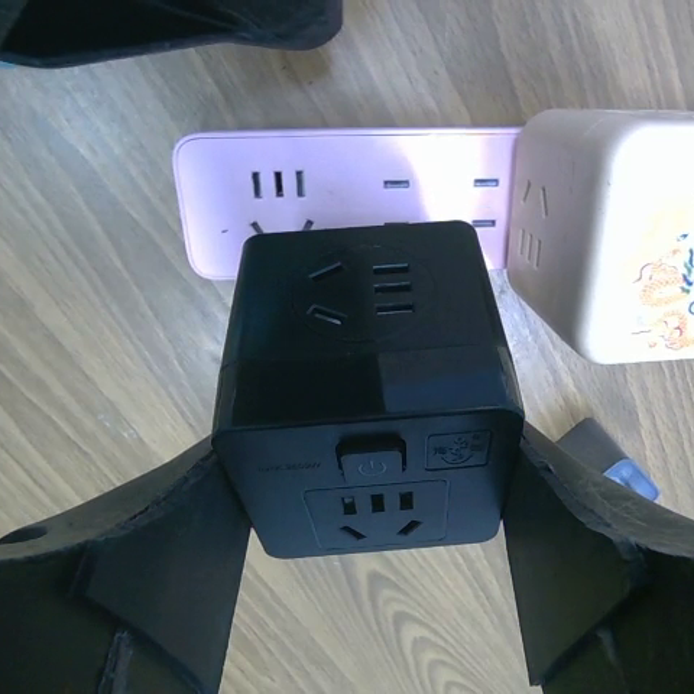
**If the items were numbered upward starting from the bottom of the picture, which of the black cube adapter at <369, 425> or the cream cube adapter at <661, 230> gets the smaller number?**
the black cube adapter

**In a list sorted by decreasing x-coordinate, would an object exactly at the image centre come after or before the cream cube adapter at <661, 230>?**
after

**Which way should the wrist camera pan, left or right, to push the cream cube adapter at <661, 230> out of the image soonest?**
left

